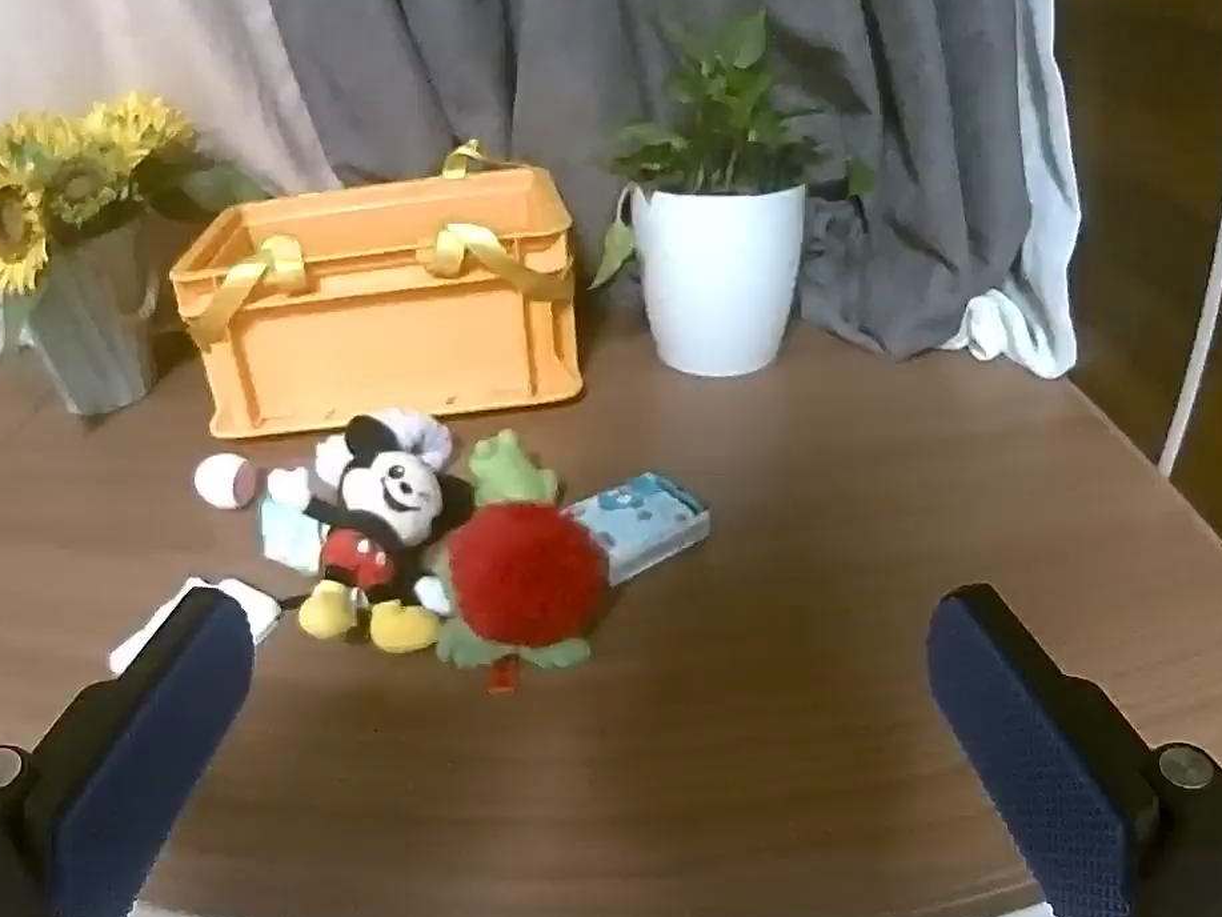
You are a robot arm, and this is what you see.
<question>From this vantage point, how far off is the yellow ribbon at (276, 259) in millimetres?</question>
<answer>The estimated depth of the yellow ribbon at (276, 259) from the camera is 526 mm.</answer>
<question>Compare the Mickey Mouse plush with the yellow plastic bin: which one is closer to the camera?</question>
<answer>Measured from the camera, the closer of the Mickey Mouse plush and the yellow plastic bin is the Mickey Mouse plush.</answer>
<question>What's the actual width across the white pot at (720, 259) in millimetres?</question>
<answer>The width across the white pot at (720, 259) works out to 120 mm.</answer>
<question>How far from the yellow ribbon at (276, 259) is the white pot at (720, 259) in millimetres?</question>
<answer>Between the white pot at (720, 259) and the yellow ribbon at (276, 259), the distance is 314 mm.</answer>
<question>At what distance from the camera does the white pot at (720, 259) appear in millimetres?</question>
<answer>From where the picture was taken, the white pot at (720, 259) is about 592 mm away.</answer>
